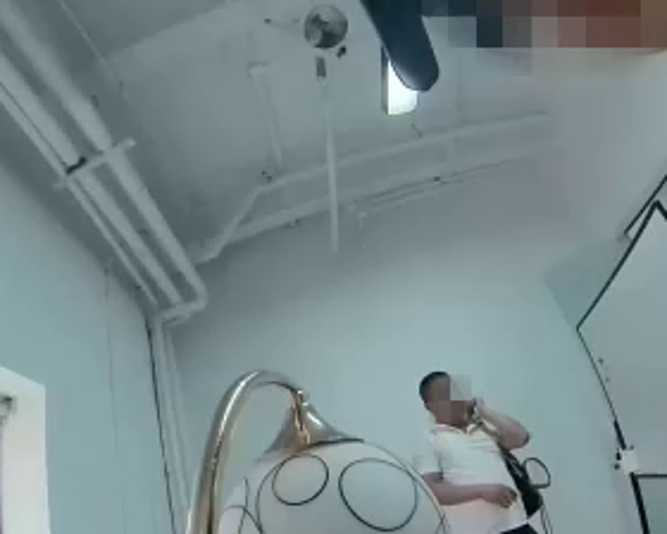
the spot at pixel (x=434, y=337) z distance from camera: 2.63m.
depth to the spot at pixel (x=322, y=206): 3.06m.
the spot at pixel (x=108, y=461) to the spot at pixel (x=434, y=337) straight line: 2.23m.
